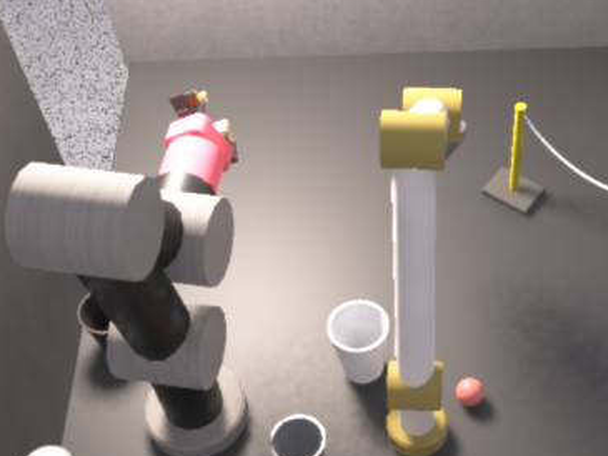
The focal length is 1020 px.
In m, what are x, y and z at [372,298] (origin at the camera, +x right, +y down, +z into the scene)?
(0.106, 0.111, 1.593)

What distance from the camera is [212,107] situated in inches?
74.60

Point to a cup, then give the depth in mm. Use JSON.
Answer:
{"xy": [360, 333], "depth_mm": 1505}

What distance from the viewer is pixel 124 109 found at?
191.3 cm

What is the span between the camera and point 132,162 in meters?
1.828

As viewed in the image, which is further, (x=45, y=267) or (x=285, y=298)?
(x=285, y=298)

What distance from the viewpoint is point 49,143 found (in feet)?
7.096

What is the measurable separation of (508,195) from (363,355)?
0.431 metres

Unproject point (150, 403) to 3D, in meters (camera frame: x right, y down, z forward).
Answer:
(-0.214, 0.250, 1.480)

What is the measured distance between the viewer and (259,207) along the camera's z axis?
1.735 meters

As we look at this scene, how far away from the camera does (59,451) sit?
4.430ft

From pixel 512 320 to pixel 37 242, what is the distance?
76.9cm

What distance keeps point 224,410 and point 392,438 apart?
0.794ft

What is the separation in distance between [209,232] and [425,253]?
249 mm

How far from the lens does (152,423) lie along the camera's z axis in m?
1.459

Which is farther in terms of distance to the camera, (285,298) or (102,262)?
(285,298)

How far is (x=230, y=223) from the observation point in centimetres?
125.9
